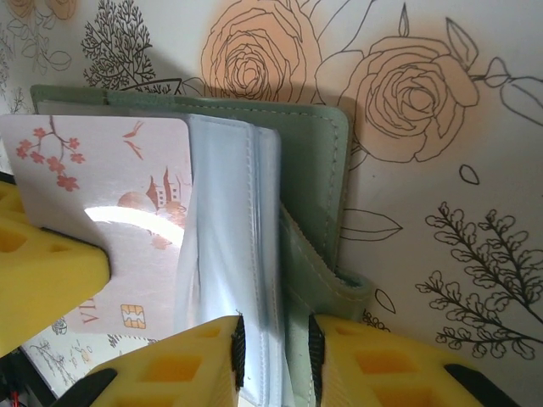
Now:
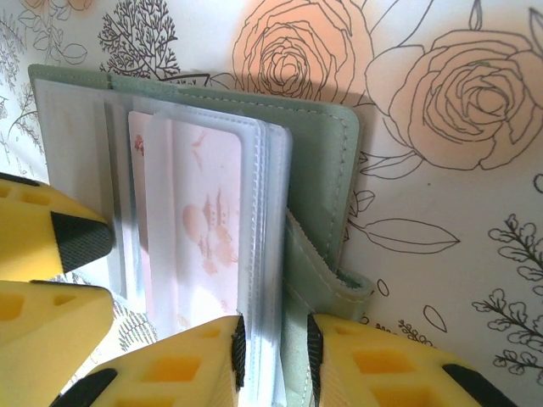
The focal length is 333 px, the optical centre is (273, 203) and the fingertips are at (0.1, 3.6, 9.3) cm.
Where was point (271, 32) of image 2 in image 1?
[234, 39]
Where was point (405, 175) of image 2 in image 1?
[353, 169]
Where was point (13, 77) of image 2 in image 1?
[4, 83]
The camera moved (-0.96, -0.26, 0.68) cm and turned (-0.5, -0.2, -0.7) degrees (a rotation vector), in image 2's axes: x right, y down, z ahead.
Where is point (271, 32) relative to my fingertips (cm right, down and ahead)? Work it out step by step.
In image 1: (234, 39)
Lens distortion: small
With the camera's turn undone = (234, 39) rotated by (0.5, 0.2, 0.7) degrees = (237, 35)
Shift in x = 237 - 271 = -34 px
Pixels from centre = 237 - 273 = -36 px
Depth = (focal length * move right - pixels from centre * move ahead) / shift = (333 * (-0.96) - (-36) * 0.68) / (-34) = (-319.68 - (-24.48)) / (-34) = -295.2 / (-34) = 8.7 cm
Right of the camera = (x - centre x) * depth / focal length = (271 - 273) * 8.7 / 333 = -0.1 cm
Down from the camera = (y - centre y) * depth / focal length = (32 - 203) * 8.7 / 333 = -4.5 cm
Offset = (right, down, depth) - fingertips = (-0.1, -4.5, 8.7) - (0.1, 3.6, 9.3) = (-0.2, -8.1, -0.6) cm
Between the fingers? no
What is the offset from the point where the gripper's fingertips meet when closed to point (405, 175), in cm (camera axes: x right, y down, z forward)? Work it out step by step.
In image 1: (353, 169)
Lens distortion: small
With the camera's turn undone = (353, 169) rotated by (0.5, 0.2, 0.7) degrees = (355, 167)
Shift in x = 355 - 405 = -50 px
Pixels from centre = 355 - 273 = 82 px
Depth = (focal length * move right - pixels from centre * move ahead) / shift = (333 * (-0.96) - 82 * 0.68) / (-50) = (-319.68 - 55.76) / (-50) = -375.44 / (-50) = 7.5 cm
Right of the camera = (x - centre x) * depth / focal length = (405 - 273) * 7.5 / 333 = 3.0 cm
Down from the camera = (y - centre y) * depth / focal length = (175 - 203) * 7.5 / 333 = -0.6 cm
Offset = (right, down, depth) - fingertips = (3.0, -0.6, 7.5) - (0.1, 3.6, 9.3) = (2.9, -4.2, -1.8) cm
Between the fingers? no
